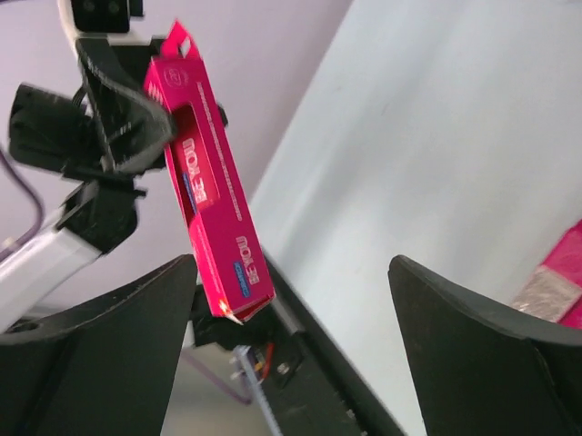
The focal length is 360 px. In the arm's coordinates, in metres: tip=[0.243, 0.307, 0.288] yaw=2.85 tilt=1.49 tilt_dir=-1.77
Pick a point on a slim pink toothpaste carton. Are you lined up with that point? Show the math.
Slim pink toothpaste carton: at (214, 205)
Where the gripper would land if lowered vertically: (551, 347)
Error right in the picture ≈ -0.060 m
Error up in the picture ≈ 0.055 m
Picture right, in the arm's axes = (cos(yaw), sin(yaw)) = (cos(2.85), sin(2.85)) = (-0.958, 0.287)
Picture up, in the arm's axes = (-sin(yaw), cos(yaw)) = (-0.287, -0.958)
Move = error right * picture right + error up * picture up = -0.060 * (-0.958, 0.287) + 0.055 * (-0.287, -0.958) = (0.042, -0.070) m
Target = tip + move = (0.243, 0.307) + (0.042, -0.070) = (0.285, 0.237) m
Length of the move = sqrt(0.042^2 + (-0.070)^2) = 0.082 m
Lined up (within 0.02 m)? 0.082 >= 0.02, so no
